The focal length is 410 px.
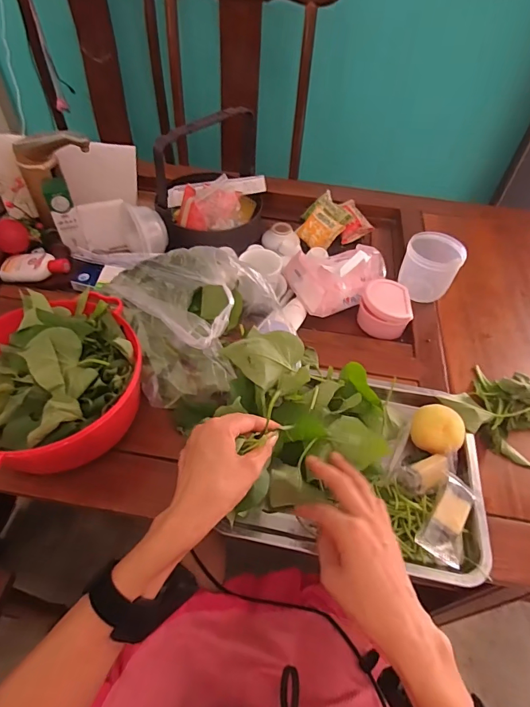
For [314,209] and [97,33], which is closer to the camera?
[314,209]

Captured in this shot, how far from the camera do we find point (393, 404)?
0.567m

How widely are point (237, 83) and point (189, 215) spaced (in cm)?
74.1

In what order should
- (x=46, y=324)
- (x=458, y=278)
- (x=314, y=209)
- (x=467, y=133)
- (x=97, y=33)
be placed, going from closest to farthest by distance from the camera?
1. (x=46, y=324)
2. (x=458, y=278)
3. (x=314, y=209)
4. (x=97, y=33)
5. (x=467, y=133)

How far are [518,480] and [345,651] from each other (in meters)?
0.325

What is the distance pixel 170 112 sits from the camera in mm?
1331

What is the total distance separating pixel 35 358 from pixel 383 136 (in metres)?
1.433

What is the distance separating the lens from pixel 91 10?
3.967 feet

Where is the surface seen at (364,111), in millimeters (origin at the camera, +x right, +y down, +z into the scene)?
(342, -833, 1396)

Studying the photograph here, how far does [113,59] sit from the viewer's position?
1.299 metres

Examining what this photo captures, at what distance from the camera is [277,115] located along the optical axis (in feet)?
4.269

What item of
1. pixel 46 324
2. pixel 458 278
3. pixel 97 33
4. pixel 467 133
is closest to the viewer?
pixel 46 324

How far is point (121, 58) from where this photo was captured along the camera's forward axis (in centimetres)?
130.8

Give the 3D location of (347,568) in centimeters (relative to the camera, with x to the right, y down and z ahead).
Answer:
(7.0, 18.3, 34.6)

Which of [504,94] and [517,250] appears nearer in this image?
[517,250]

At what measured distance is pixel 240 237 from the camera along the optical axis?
804 millimetres

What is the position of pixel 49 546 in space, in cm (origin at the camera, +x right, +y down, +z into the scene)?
(-56.9, 50.8, 107.2)

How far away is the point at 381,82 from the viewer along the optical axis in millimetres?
1342

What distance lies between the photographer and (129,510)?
0.493m

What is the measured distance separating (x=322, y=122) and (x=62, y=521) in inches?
58.44

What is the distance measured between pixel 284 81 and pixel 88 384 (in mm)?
1182

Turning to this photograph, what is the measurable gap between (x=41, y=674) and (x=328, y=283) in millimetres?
591

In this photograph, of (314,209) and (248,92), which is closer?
(314,209)
